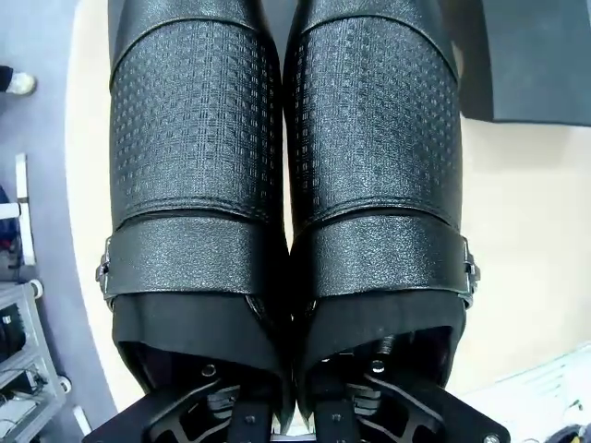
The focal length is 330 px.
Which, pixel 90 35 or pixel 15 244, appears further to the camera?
pixel 15 244

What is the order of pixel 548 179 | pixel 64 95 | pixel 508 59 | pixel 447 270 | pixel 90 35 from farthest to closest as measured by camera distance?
1. pixel 64 95
2. pixel 548 179
3. pixel 90 35
4. pixel 508 59
5. pixel 447 270

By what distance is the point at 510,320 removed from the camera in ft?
1.26

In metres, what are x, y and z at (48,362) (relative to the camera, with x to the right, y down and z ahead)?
(-1.138, 0.626, 1.153)

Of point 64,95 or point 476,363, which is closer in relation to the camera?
point 476,363

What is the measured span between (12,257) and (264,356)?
1.78m

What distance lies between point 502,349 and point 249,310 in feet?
1.47

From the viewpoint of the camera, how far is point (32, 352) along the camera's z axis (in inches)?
42.28

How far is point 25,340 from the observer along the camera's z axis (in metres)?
1.07

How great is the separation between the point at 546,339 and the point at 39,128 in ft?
6.14

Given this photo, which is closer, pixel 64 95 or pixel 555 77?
pixel 555 77

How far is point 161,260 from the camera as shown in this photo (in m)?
0.10

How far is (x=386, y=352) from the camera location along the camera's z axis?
109mm

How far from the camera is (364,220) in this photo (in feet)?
0.34

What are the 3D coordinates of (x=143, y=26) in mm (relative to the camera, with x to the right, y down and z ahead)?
(-63, -83, 112)

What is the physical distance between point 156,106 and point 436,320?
123 millimetres

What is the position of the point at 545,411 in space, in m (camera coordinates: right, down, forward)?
(0.621, 0.459, 0.568)

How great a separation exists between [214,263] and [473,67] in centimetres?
36.1

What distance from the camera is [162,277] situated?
0.10 metres

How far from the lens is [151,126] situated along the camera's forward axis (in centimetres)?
11.1

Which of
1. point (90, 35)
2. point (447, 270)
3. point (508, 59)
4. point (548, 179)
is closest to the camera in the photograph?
point (447, 270)

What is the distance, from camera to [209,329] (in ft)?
0.32

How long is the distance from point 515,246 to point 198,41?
433 mm
